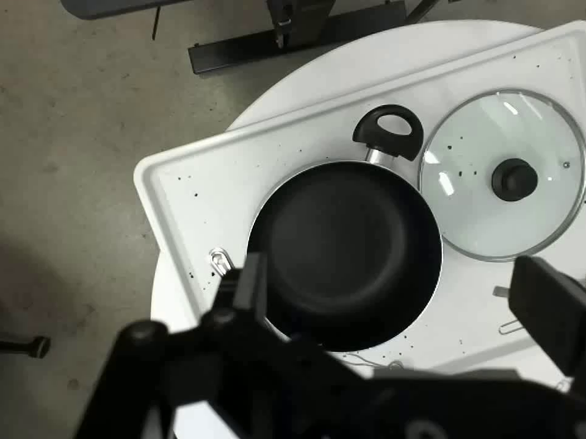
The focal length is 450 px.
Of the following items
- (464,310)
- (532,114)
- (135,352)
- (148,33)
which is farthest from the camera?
(148,33)

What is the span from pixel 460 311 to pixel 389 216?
0.189 metres

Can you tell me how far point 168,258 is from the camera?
0.645 metres

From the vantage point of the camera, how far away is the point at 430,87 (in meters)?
0.627

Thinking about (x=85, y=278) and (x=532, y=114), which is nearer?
(x=532, y=114)

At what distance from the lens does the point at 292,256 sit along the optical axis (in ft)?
2.167

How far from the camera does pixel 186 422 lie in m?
0.706

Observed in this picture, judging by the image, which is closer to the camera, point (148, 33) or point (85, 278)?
point (148, 33)

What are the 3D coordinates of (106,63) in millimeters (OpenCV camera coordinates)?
(-555, -466, 1347)

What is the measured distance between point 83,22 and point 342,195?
1109 mm

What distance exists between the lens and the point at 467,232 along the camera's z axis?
0.660 metres

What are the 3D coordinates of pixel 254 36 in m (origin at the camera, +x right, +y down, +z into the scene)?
(-0.112, -0.534, 1.307)

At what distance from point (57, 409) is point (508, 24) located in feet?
5.573

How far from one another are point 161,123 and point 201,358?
136.4cm

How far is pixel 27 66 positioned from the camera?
4.409ft

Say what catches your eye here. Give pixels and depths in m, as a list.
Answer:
- knob (513,180): 0.625 m
- central pot (346,256): 0.664 m

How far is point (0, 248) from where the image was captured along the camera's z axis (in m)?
1.429

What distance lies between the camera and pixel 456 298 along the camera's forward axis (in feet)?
2.230
